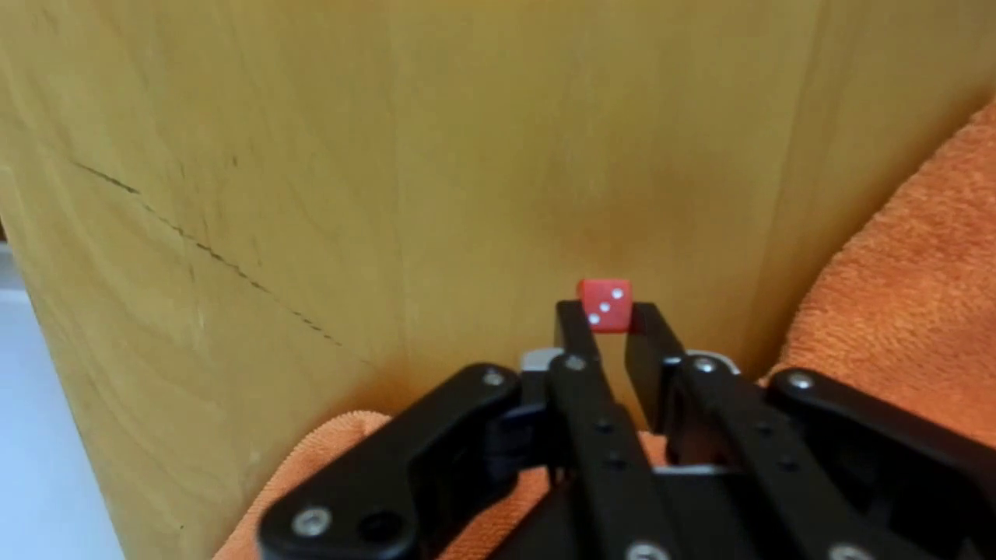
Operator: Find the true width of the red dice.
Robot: 15mm
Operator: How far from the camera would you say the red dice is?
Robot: 168mm
